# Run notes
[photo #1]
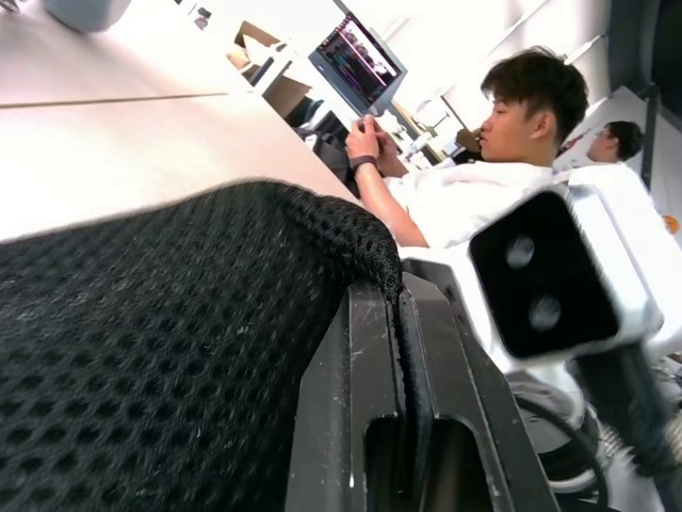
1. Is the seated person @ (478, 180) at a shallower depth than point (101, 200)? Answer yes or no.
No.
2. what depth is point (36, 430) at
0.068 m.
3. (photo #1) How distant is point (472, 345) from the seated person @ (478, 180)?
0.857 m.
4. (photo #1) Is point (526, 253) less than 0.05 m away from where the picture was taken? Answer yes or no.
No.
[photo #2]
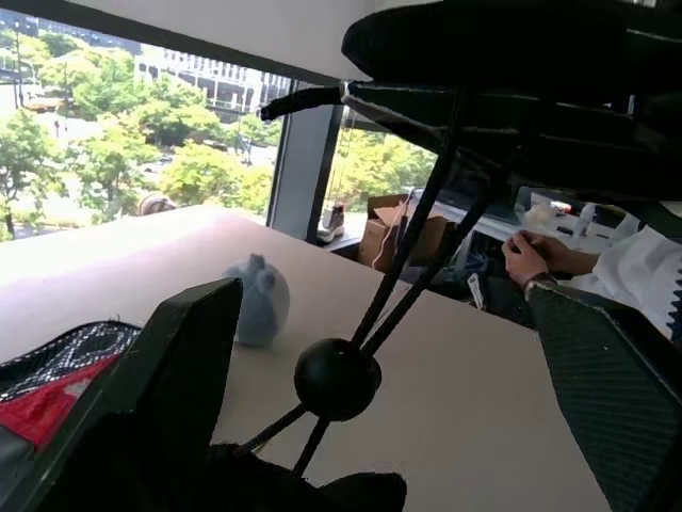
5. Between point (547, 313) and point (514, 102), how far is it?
0.046 m.
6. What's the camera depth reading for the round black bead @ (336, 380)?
0.106 m.
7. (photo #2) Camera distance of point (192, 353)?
0.071 m.
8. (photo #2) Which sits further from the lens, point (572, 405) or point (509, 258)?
Point (509, 258).
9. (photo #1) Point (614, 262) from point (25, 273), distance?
0.131 m.
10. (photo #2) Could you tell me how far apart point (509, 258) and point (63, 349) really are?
0.714 m.
